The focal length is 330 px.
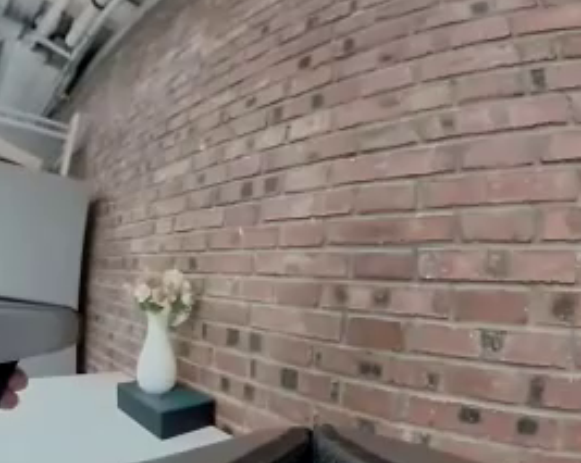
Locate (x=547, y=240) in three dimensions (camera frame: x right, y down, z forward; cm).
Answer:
(37.3, 0.6, 40.2)

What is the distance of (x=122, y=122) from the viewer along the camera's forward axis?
58.48 inches

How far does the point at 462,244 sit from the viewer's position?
482 mm

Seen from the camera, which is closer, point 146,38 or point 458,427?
point 458,427

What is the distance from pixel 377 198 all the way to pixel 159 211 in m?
0.777

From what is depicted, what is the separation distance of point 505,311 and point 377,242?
0.243 m

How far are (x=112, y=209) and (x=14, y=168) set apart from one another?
1.498 feet

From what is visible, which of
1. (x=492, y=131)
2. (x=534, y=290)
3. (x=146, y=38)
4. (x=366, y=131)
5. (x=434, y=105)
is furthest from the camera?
(x=146, y=38)

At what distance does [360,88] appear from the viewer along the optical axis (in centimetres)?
65.9

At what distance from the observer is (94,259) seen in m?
1.436

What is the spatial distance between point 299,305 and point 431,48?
57.5 cm

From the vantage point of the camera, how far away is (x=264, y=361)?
691mm

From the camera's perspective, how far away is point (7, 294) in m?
1.112

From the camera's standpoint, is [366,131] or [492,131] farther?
[366,131]

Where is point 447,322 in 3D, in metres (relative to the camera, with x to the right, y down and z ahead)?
(0.247, 0.142, 0.472)

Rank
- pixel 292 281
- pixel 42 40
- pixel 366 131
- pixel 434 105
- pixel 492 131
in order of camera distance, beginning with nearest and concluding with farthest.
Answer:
pixel 492 131 < pixel 434 105 < pixel 366 131 < pixel 292 281 < pixel 42 40

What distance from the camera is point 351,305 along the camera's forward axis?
22.95 inches

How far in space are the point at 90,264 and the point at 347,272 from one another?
1.381 m

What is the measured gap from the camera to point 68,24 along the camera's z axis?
1.873 meters

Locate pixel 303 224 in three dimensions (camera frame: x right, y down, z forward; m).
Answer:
(0.027, -0.014, 0.686)

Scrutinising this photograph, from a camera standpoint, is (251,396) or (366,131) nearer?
(366,131)

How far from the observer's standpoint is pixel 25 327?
0.469 ft

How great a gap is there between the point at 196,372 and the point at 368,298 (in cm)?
54.8
